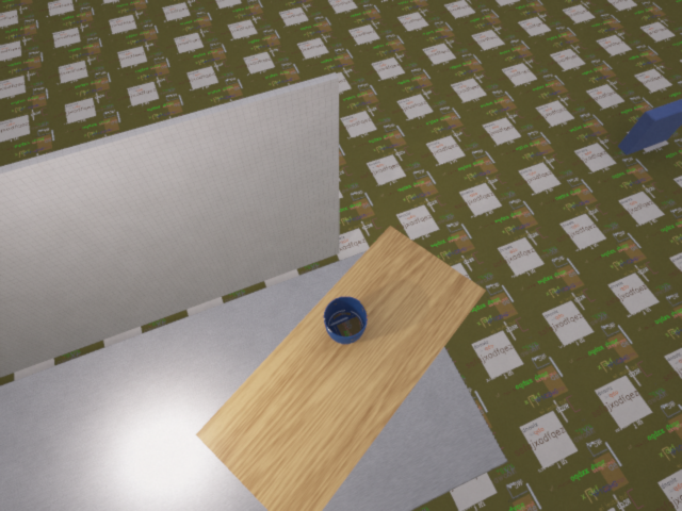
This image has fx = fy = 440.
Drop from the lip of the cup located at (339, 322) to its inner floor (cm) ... 7.6 cm
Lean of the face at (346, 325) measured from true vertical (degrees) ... 90°
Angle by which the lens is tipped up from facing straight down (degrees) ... 29°
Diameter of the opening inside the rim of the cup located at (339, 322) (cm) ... 8.8 cm
